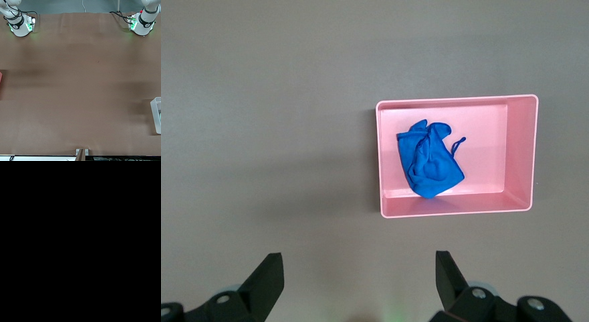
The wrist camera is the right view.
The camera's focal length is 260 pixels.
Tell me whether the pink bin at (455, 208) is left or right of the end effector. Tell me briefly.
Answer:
Right for the pink bin at (455, 208).
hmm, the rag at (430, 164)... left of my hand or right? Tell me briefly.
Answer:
Should be right.
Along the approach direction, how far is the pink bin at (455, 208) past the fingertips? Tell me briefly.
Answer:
Roughly 391 mm ahead of the tips.
